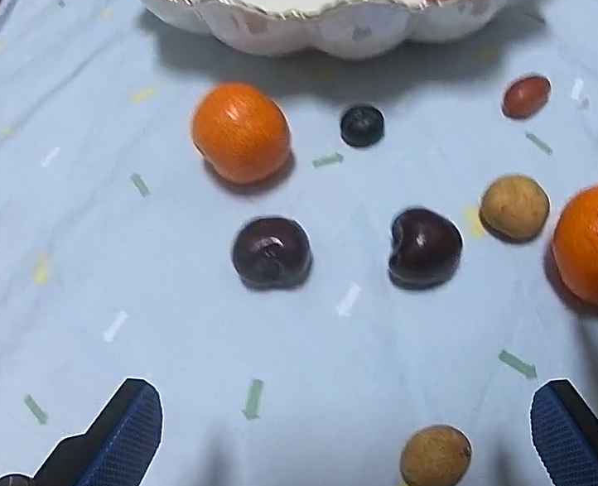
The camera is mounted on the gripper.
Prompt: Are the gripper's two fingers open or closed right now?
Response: Open, spread wide apart

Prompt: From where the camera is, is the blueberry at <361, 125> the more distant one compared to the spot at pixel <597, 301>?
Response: Yes.

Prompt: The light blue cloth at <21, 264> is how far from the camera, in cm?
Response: 22.0 cm.

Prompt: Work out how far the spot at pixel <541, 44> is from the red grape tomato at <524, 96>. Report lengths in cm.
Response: 6.2 cm.

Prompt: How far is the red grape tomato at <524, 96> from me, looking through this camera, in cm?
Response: 22.7 cm.

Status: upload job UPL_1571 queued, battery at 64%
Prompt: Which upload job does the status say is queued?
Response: UPL_1571

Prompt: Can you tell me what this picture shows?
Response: Small round fruits, including orange, dark and tan ones, are scattered on a light blue patterned cloth near a white scalloped dish, with two gripper fingers at the bottom.

